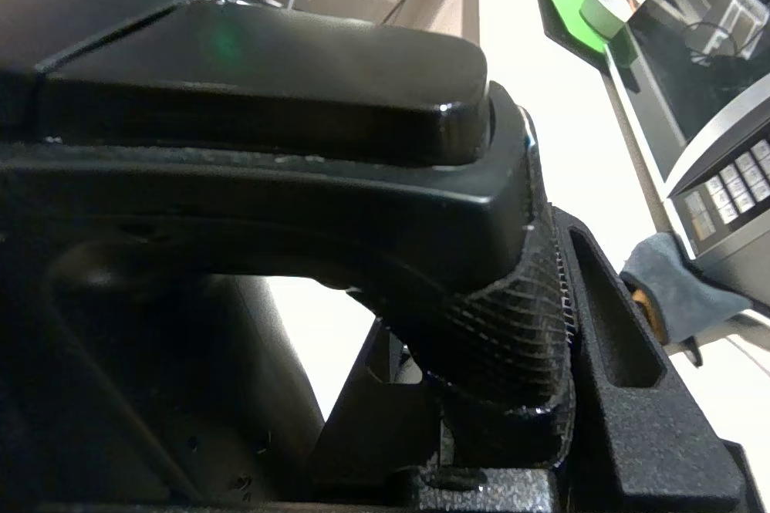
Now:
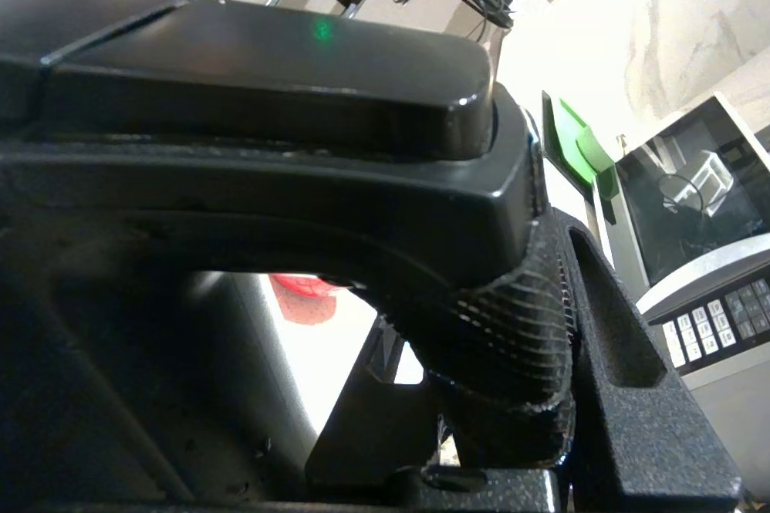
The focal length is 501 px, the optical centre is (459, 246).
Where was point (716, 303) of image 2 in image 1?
[761, 144]
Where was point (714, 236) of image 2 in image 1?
[750, 72]
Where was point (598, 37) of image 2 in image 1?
out of view
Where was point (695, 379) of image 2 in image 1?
[750, 231]
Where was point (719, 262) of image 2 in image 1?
[758, 98]
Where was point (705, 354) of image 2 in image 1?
[757, 201]
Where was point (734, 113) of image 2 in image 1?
out of view
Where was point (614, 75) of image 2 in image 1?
out of view
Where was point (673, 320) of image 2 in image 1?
[716, 175]
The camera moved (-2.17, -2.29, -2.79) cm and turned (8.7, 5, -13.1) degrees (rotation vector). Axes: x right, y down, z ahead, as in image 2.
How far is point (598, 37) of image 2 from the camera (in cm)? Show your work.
Same point in image 1: out of view, so can't triangulate
Estimated depth ~ 139.3 cm
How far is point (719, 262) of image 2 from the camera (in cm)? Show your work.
Same point in image 1: (758, 98)
Lens distortion: small
Corrected for the turn = (758, 98) rotated by (-8.7, -5, 13.1) degrees = (711, 243)
Disparity in y = 243 - 262 = -19 px
Pixels from centre = 243 - 246 = -3 px
Depth = (focal length * move down - pixels from centre * move ahead) / disparity = (501 * (-2.29) - (-3) * (-2.79)) / (-19) = (-1147.29 - 8.37) / (-19) = -1155.66 / (-19) = 60.8 cm
